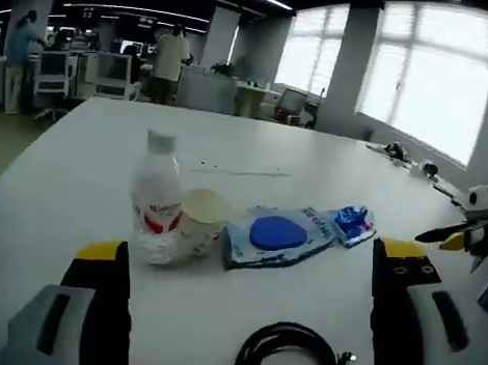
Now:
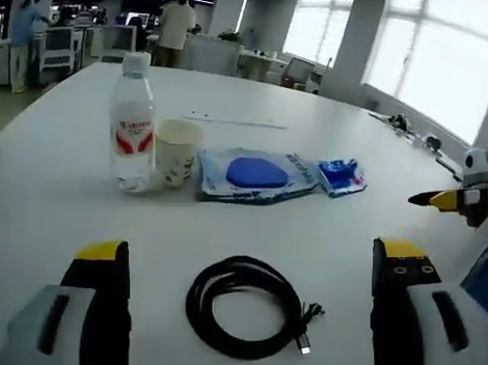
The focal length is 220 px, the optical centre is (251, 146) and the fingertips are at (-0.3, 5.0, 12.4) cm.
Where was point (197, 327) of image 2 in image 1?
out of view
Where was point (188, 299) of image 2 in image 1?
[237, 362]
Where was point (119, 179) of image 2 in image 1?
[144, 250]
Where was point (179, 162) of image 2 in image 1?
[208, 236]
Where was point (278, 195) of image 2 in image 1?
[302, 255]
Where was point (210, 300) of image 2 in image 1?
[259, 361]
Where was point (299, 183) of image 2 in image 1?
[318, 238]
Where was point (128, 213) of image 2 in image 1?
[156, 286]
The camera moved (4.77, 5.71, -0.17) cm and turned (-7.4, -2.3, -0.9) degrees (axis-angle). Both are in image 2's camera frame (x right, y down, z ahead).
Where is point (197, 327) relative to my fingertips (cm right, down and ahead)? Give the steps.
Same point in image 1: out of view, so can't triangulate
Estimated depth: about 13.6 cm
Right of the camera: about -4.6 cm
Down from the camera: about 15.5 cm
From the fingertips = (right, down, depth) - fingertips = (-4.6, 15.5, 13.6) - (-0.3, 5.0, 12.4) = (-4.3, 10.5, 1.2) cm
Between the fingers? no
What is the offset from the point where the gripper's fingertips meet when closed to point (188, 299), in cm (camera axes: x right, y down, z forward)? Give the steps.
Same point in image 1: (237, 362)
Lens distortion: too large to triangulate
Estimated depth: about 15.7 cm
Right of the camera: about -5.7 cm
Down from the camera: about 13.9 cm
From the fingertips = (right, down, depth) - fingertips = (-5.7, 13.9, 15.7) - (-0.3, 5.0, 12.4) = (-5.4, 8.9, 3.3) cm
Between the fingers? no
